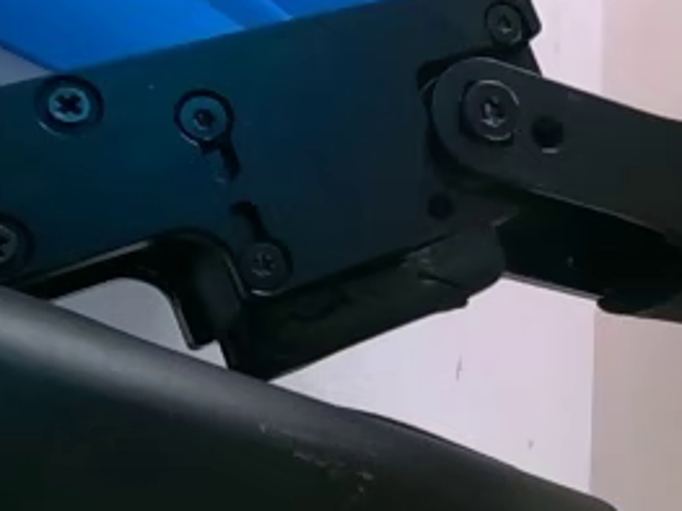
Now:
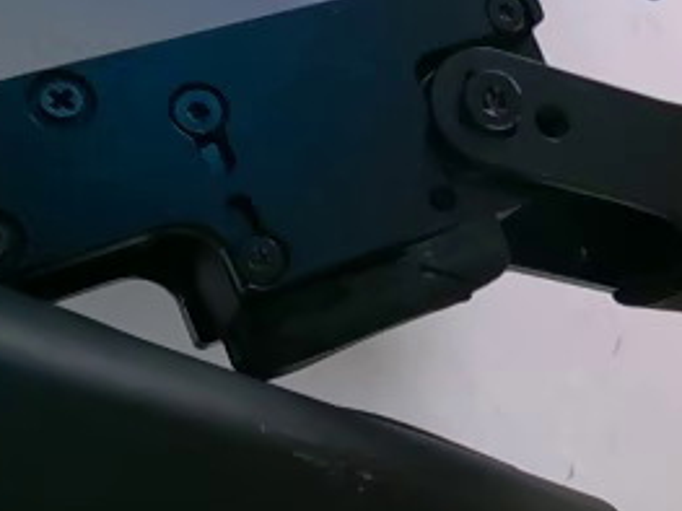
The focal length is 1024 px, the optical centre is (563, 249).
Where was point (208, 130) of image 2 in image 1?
on the gripper
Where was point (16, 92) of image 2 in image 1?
on the gripper
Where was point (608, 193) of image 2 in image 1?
on the gripper
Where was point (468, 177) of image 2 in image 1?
on the gripper
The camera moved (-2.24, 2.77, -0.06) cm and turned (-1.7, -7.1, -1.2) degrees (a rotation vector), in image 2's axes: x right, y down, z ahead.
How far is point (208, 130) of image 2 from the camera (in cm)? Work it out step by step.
In image 1: it moves with the camera, so can't triangulate
Depth by eye ≈ 7.8 cm
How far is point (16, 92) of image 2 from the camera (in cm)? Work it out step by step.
In image 1: it moves with the camera, so can't triangulate
Depth by eye ≈ 7.2 cm
